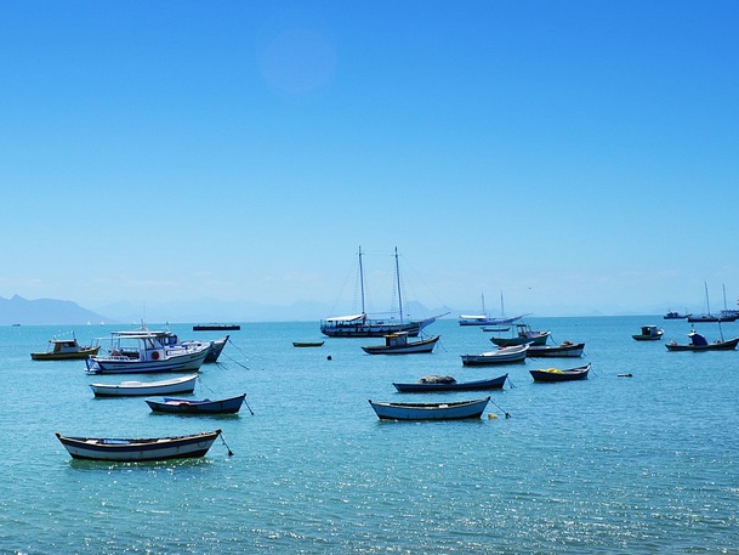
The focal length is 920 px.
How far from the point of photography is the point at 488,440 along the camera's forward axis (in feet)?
126

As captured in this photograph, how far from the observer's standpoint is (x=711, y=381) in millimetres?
67142

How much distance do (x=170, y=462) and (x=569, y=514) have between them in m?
14.8

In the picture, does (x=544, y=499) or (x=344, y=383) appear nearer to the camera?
(x=544, y=499)

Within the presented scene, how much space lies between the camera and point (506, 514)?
23705mm

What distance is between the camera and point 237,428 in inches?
1715

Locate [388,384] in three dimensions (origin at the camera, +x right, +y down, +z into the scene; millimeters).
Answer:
(1384, 8030, 70039)

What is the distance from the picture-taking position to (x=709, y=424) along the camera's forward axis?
42607mm

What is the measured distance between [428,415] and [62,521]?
932 inches

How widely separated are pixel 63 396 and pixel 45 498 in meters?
38.2

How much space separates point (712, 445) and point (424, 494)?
1472 centimetres

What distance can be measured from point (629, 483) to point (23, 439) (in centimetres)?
2631

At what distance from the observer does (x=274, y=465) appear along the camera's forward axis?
32.4 metres

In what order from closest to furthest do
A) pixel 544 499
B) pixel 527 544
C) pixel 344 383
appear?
1. pixel 527 544
2. pixel 544 499
3. pixel 344 383

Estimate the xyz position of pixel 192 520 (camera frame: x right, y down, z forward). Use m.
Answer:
(-4.54, 6.18, 23.59)

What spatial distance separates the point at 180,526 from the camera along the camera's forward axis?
22.9 m

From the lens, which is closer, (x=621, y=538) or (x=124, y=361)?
(x=621, y=538)

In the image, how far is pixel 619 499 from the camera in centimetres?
2536

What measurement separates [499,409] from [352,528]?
28482 mm

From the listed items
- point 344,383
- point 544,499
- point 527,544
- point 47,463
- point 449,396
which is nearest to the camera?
point 527,544

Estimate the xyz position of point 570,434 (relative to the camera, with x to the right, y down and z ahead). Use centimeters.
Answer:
(850, 663, 3982)

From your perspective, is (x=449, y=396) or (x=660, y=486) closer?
(x=660, y=486)

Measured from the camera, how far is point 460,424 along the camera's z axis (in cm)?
4376
